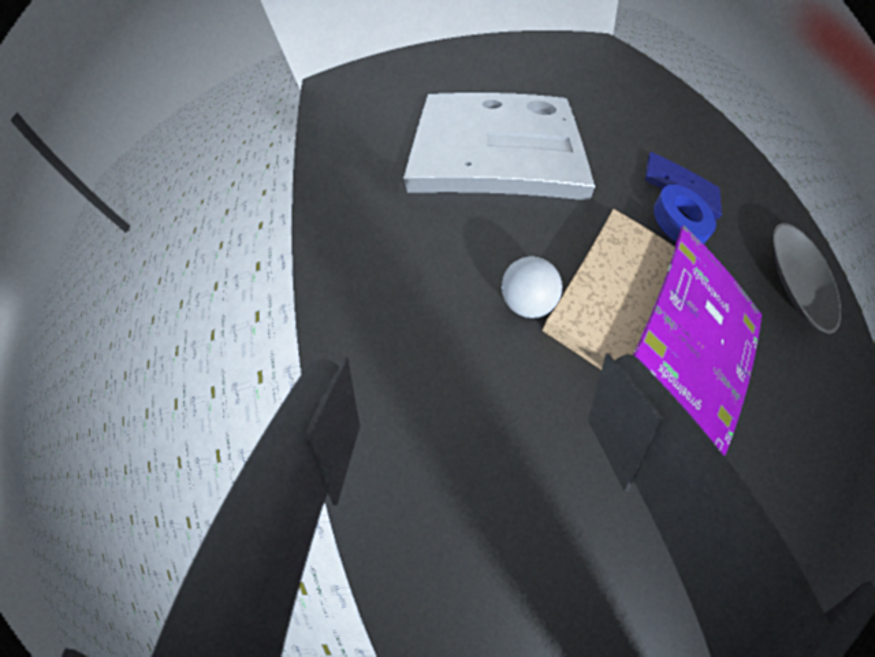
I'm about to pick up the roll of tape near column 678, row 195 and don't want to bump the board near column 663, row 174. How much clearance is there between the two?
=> 5 mm.
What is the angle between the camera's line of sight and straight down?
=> 23°.
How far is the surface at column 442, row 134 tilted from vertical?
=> 90°.
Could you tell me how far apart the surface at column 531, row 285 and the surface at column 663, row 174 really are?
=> 228 mm.
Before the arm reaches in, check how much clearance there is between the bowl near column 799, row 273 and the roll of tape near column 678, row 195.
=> 81 mm.
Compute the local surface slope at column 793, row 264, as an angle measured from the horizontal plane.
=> 2°.
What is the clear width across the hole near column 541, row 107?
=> 34 mm.
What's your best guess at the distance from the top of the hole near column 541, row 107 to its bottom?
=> 14 mm.
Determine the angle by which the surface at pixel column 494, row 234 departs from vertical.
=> 90°.
